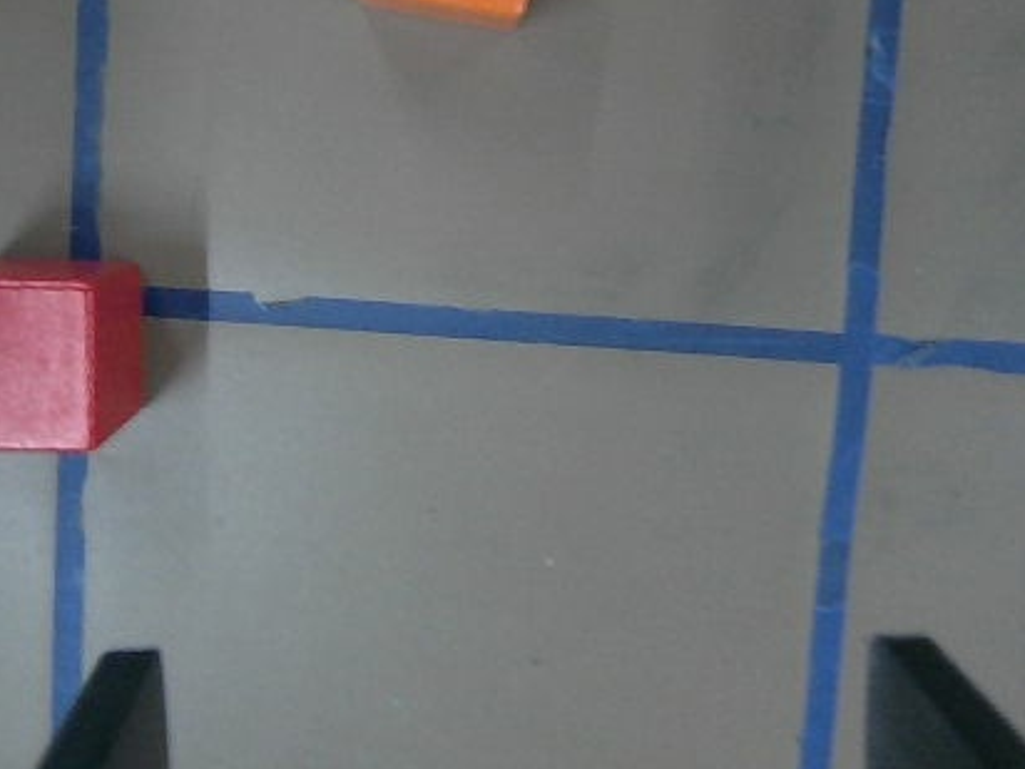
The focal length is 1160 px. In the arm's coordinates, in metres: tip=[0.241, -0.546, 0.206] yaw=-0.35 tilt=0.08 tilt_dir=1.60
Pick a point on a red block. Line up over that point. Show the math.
Red block: pixel (33, 339)
Spot straight below the gripper: (482, 408)
Offset right in the picture ~ -0.123 m
Offset up in the picture ~ 0.031 m
Picture right, in the arm's axes = (cos(yaw), sin(yaw)) = (cos(-0.35), sin(-0.35)) = (0.939, -0.343)
Picture up, in the arm's axes = (-sin(yaw), cos(yaw)) = (0.343, 0.939)
Move = offset right * picture right + offset up * picture up = -0.123 * (0.939, -0.343) + 0.031 * (0.343, 0.939) = (-0.105, 0.071) m
New position = tip + move = (0.241, -0.546) + (-0.105, 0.071) = (0.136, -0.475) m
Distance to move = sqrt((-0.105)**2 + 0.071**2) = 0.127 m
Lined up before the move (within 0.02 m)? 0.127 >= 0.02, so no
